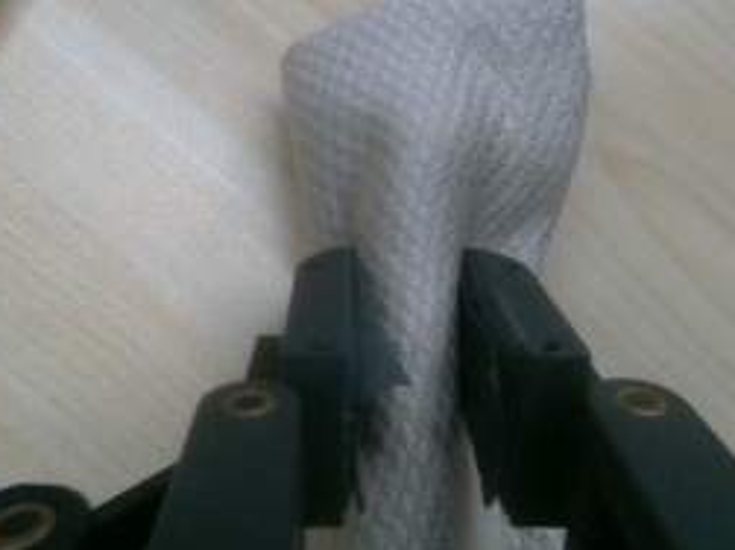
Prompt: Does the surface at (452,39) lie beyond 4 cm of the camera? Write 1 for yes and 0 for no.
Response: 1

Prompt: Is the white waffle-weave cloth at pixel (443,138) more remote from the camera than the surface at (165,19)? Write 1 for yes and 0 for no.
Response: 0

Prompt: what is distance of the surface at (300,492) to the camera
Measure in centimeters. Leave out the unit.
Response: 6.0

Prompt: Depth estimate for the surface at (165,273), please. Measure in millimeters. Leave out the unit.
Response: 119

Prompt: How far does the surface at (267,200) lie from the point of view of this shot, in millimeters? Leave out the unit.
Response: 127

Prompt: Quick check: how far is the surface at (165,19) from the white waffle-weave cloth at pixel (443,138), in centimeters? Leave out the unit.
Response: 7.4

